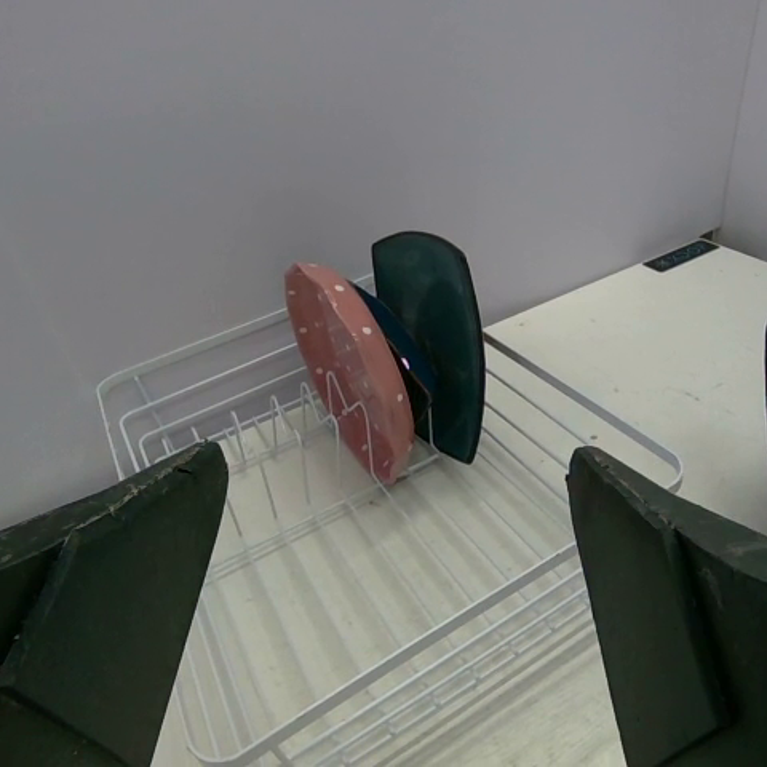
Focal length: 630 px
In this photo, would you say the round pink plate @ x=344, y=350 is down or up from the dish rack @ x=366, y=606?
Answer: up
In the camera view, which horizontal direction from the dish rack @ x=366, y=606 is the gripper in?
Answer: right
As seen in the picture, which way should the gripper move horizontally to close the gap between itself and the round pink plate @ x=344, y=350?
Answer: left
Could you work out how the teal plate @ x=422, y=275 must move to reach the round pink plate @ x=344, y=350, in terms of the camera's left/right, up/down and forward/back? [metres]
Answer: 0.059 left / 0.063 down / 0.037 back
